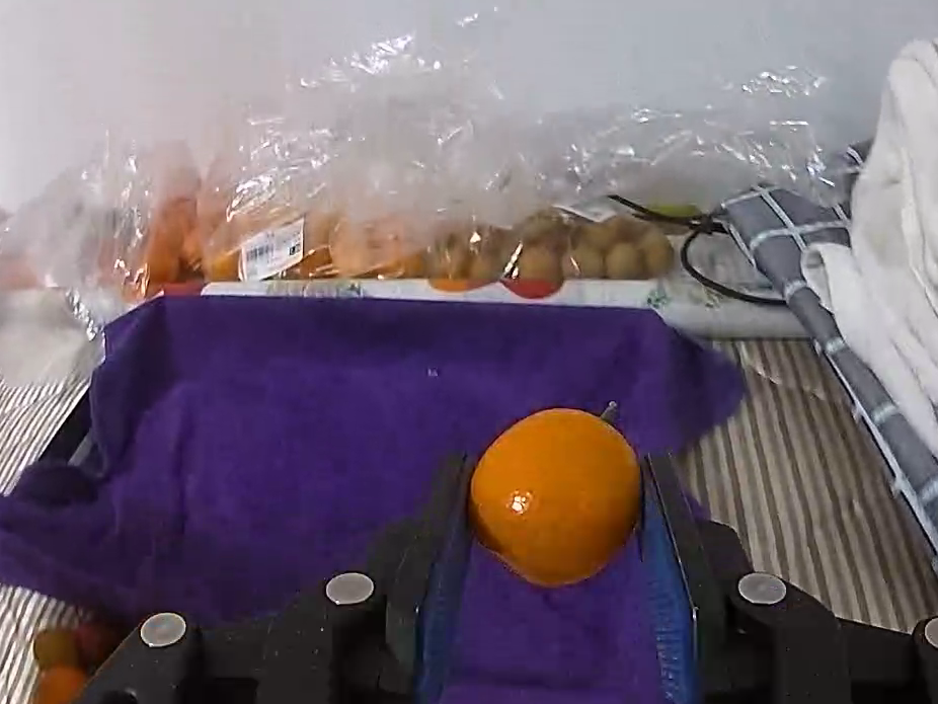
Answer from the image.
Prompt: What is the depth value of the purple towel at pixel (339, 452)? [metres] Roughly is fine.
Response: 0.30 metres

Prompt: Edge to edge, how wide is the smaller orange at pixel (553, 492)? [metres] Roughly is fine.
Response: 0.03 metres

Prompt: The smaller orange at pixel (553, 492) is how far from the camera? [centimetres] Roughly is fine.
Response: 10 centimetres

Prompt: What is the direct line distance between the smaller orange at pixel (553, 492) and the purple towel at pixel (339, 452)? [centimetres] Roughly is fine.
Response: 23 centimetres

